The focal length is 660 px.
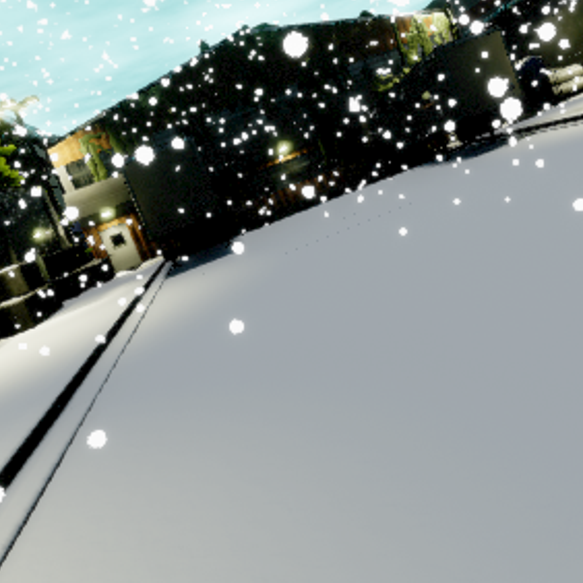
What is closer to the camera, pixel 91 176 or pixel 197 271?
pixel 197 271

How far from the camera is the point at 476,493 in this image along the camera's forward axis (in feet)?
11.8

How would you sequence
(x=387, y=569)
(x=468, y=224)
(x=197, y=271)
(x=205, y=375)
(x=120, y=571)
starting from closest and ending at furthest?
(x=387, y=569) < (x=120, y=571) < (x=205, y=375) < (x=468, y=224) < (x=197, y=271)

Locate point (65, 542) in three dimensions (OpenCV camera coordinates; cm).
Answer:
(-165, 184, 523)

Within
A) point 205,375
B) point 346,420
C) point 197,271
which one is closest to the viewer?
point 346,420

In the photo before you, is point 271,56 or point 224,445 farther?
point 271,56

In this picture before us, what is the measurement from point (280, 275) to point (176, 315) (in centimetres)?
230

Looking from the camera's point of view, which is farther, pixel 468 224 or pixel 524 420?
pixel 468 224

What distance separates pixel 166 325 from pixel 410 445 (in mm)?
9498

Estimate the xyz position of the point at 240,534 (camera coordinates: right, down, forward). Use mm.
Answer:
(-290, 1470, 4210)

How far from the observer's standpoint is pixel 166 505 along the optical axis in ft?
16.7

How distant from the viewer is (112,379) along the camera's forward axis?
33.8 feet

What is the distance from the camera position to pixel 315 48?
37468mm

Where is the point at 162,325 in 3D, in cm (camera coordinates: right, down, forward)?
(-251, 63, 1355)

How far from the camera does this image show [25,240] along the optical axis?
90.6 feet

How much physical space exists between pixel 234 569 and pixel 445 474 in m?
1.30

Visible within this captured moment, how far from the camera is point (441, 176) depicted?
21472 mm

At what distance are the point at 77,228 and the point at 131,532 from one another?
80335 mm

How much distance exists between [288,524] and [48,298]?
20.8 meters

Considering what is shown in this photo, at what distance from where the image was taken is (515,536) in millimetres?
3116

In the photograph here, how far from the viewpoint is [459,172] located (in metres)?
20.5

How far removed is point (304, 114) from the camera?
1404 inches

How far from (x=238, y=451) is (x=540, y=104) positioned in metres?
33.9
